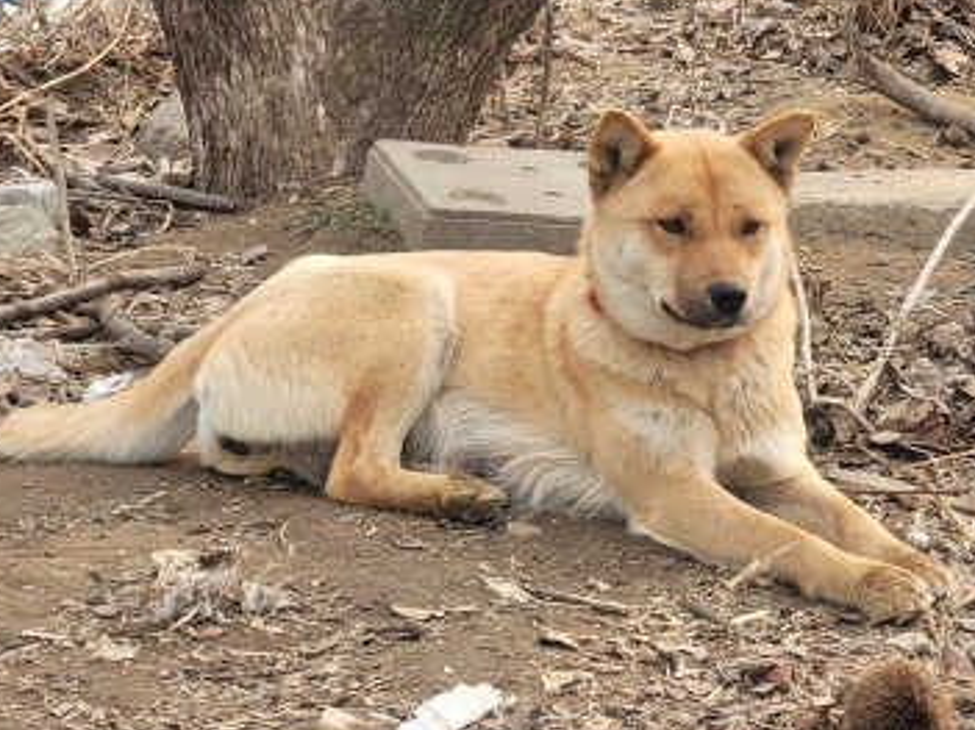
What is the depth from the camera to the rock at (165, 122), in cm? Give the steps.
Opposite edges: (173, 91), (173, 160)
Actual span across the line of sight ≈ 36.2 cm
Span in pixels = 160 − 91 = 69 px
Focal length ≈ 1690 px
Distance from the camera = focal length × actual span ÷ span in pixels = 1690 × 36.2 ÷ 69 = 886.6 cm
